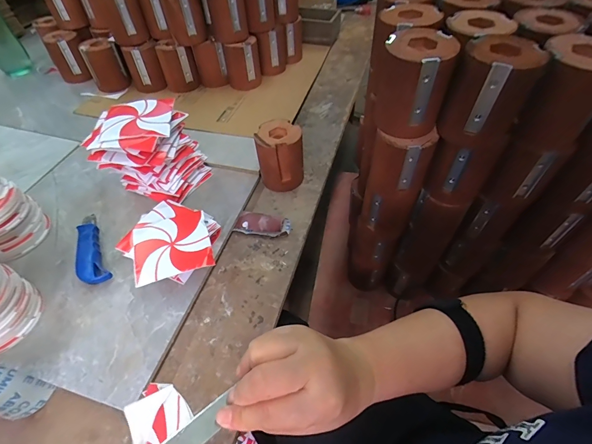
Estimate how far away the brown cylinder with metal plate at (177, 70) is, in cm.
77.6
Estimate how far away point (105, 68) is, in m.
0.75
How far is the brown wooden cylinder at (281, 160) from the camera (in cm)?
57.5
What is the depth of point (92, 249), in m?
0.48
